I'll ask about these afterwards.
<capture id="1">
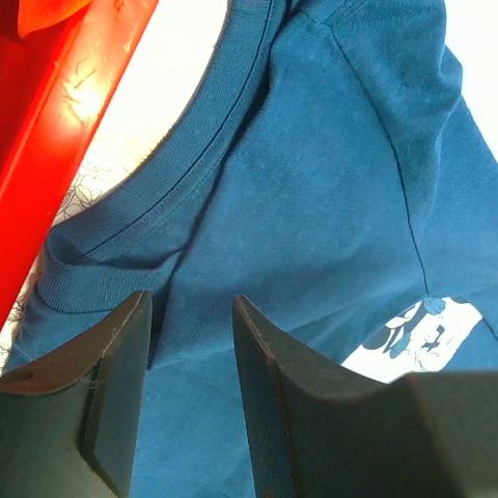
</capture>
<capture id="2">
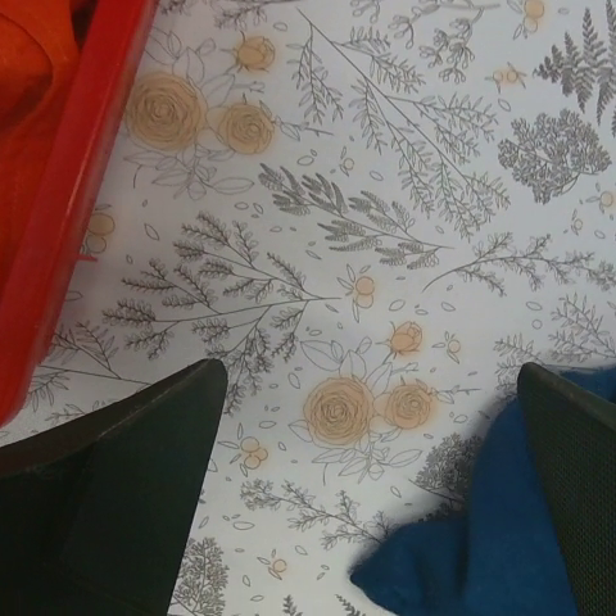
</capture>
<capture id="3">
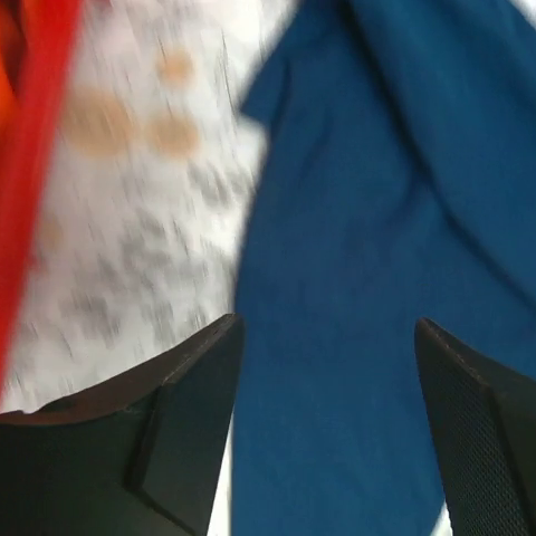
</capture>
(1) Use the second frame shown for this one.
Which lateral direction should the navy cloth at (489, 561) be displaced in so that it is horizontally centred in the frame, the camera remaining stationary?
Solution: left
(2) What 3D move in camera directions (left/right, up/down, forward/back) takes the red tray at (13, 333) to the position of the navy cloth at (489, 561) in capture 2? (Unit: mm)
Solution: right 193, down 133, forward 106
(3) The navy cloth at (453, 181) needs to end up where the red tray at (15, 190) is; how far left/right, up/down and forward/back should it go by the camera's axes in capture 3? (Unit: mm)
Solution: left 213, down 32, back 138
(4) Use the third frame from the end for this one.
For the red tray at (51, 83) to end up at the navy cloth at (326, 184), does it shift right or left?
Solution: right
